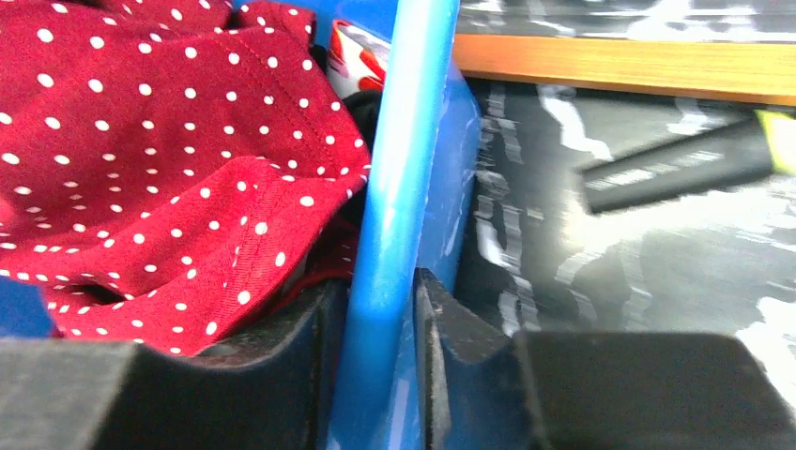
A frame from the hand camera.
- To make the centring error on the poppy-print garment located at [186, 159] worse, should the camera be rotated right or left?
- right
- Which way should the poppy-print garment located at [186, 159] be pushed to move it toward the middle of the photo, left or right?
- right
